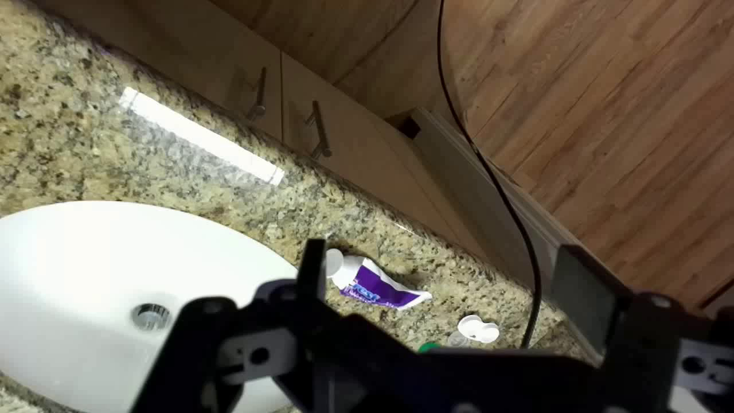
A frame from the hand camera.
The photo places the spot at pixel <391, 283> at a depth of 48 cm.
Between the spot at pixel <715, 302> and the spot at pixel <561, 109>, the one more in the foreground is the spot at pixel <561, 109>.
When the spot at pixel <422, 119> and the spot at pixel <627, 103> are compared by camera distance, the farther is the spot at pixel <627, 103>.
